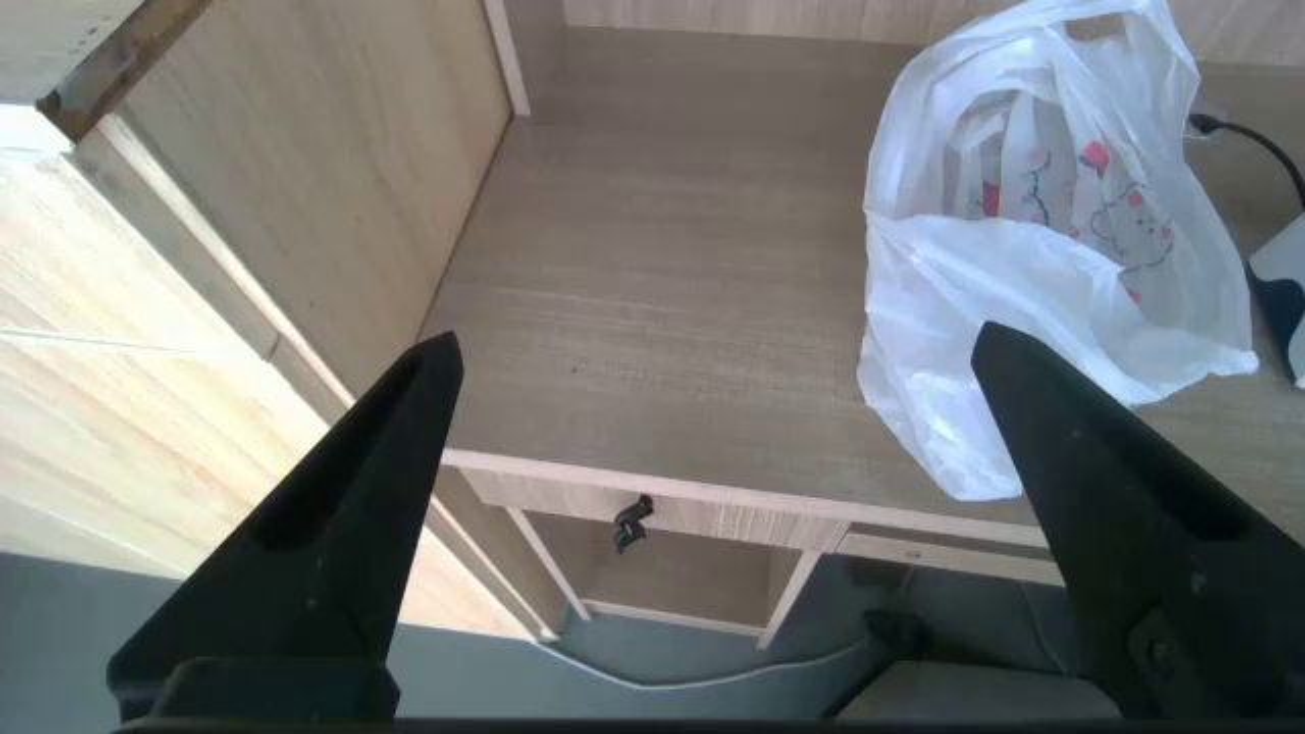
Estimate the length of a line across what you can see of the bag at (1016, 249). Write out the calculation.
Actual size: about 20.5 cm
Endpoints: (868, 284), (1209, 205)
Size in the image = sqrt((1209 - 868)^2 + (284 - 205)^2) = 350 px
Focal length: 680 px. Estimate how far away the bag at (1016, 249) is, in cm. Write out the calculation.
Depth = focal length * actual size / size in the image = 680 * 20.5 / 350 = 39.8 cm
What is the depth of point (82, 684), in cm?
103.7
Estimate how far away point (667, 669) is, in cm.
98.3
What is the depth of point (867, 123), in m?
0.57
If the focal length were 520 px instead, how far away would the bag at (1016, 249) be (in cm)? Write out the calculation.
Depth = focal length * actual size / size in the image = 520 * 20.5 / 350 = 30.5 cm
